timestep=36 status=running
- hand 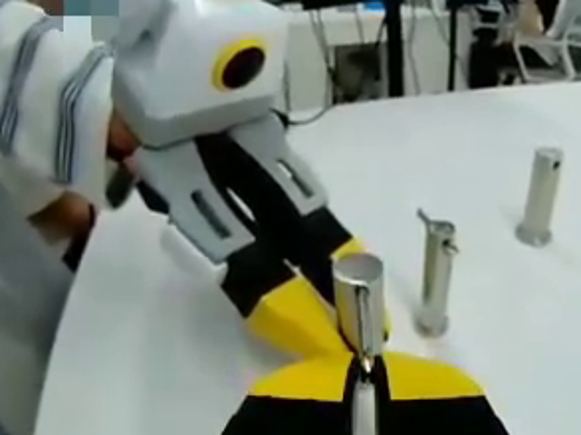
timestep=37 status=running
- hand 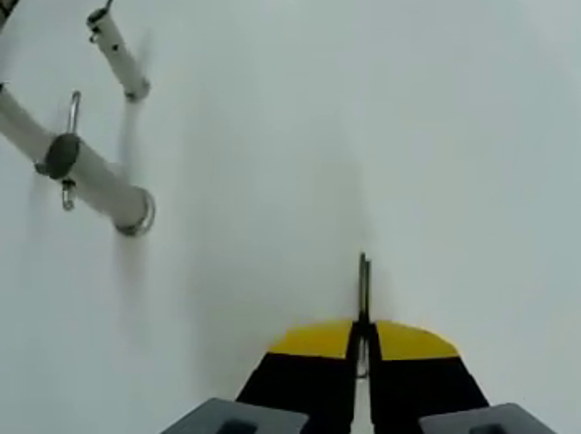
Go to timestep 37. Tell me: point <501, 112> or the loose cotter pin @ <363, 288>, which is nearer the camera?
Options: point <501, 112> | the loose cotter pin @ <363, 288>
the loose cotter pin @ <363, 288>
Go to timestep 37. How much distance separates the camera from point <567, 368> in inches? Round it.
5 inches.
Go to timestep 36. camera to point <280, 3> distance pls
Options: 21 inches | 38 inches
21 inches
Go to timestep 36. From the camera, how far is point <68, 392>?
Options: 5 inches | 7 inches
7 inches
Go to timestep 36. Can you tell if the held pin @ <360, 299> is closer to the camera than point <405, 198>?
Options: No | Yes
Yes
